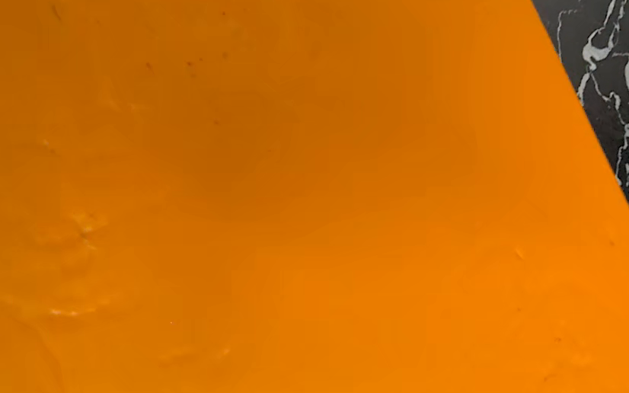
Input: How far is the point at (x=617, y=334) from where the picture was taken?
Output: About 7.4 inches
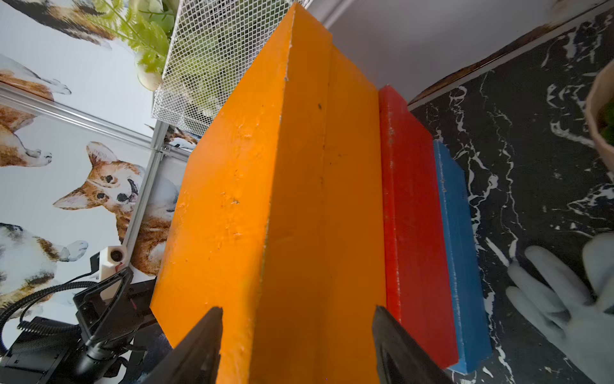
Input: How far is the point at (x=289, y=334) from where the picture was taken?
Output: About 4.2 inches
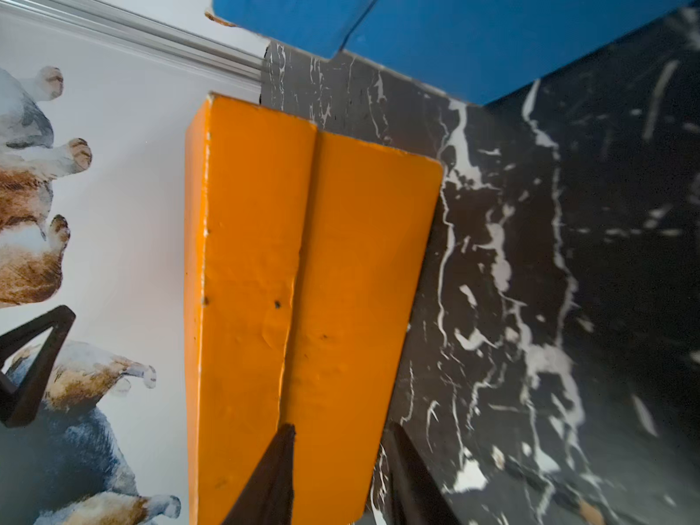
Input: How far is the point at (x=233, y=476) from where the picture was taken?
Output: About 5.3 inches
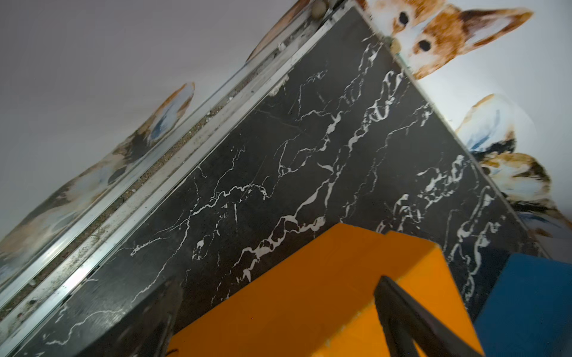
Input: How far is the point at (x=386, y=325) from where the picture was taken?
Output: About 3.4 inches
